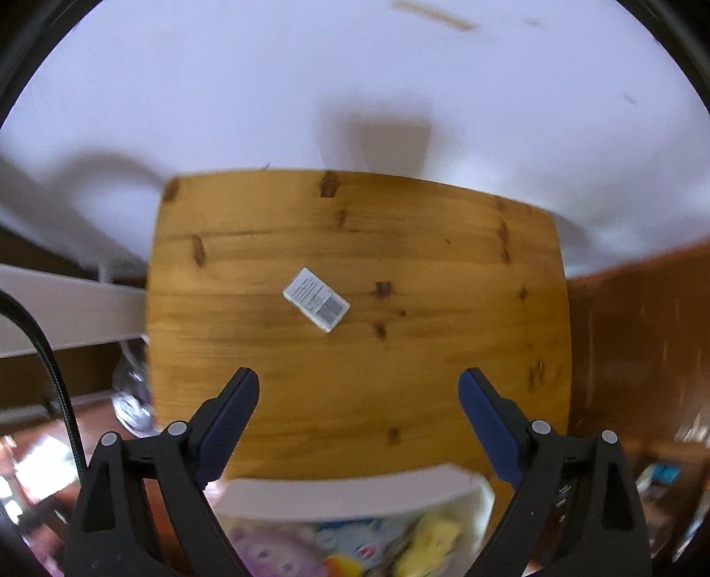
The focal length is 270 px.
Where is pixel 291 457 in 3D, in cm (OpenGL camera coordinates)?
(-7.0, -18.3, -26.5)

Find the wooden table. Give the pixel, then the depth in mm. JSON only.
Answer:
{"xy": [422, 355], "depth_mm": 328}

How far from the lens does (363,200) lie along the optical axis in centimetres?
32.8

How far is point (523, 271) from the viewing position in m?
0.381

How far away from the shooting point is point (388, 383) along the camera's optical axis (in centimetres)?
31.5

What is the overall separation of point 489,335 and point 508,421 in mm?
311

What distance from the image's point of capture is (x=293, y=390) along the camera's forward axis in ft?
0.928

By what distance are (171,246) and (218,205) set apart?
0.074 meters

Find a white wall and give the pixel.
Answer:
(355,111)

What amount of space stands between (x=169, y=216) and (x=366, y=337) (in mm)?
283

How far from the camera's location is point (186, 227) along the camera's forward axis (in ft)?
0.888

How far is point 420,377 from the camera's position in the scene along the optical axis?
326 mm

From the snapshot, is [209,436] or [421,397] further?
[421,397]

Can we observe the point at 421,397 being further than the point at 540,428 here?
Yes

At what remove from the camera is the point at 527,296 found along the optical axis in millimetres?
376

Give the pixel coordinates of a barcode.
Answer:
(316, 305)

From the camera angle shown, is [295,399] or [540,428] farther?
[295,399]

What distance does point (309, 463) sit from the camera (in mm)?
269

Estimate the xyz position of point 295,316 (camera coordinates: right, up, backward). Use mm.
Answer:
(-63, -22, -291)

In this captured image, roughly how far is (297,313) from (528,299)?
0.352m
